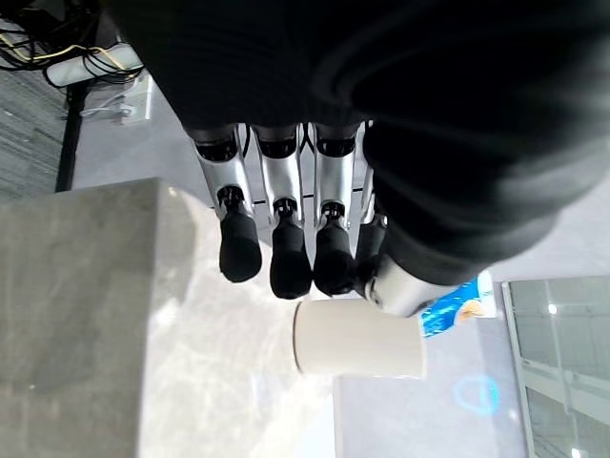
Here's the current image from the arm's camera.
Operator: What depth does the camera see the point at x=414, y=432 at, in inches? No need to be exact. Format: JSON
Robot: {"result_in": 21}
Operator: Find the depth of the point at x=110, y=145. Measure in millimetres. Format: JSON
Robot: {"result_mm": 761}
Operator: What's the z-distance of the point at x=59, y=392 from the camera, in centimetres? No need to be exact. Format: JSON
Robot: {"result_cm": 14}
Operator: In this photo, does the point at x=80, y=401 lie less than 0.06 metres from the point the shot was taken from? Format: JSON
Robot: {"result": false}
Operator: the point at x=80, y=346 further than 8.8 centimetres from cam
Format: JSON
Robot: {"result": true}
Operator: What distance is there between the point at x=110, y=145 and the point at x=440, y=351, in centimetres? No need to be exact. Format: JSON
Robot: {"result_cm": 91}
